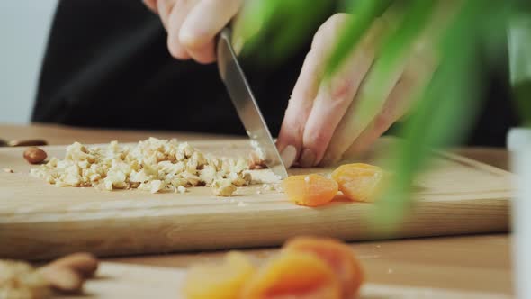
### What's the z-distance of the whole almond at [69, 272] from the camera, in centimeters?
45.2 cm

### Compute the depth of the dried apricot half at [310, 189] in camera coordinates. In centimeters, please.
55.0 cm

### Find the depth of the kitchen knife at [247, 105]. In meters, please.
0.695 m

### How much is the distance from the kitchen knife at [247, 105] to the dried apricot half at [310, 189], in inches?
6.2 in

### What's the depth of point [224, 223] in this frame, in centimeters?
53.5 cm

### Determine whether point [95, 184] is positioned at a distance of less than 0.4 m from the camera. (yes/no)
no

